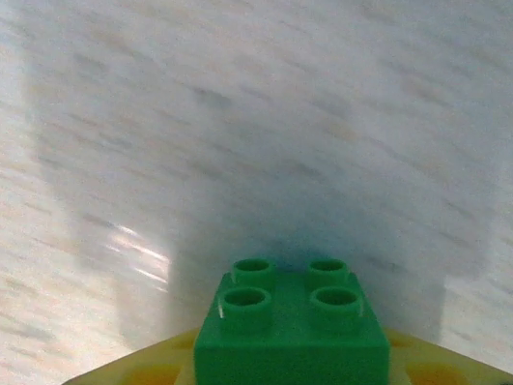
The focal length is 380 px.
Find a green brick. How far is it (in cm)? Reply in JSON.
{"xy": [291, 350], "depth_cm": 6.1}
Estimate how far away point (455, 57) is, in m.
0.084
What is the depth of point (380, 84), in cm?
8.5
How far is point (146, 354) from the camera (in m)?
0.074
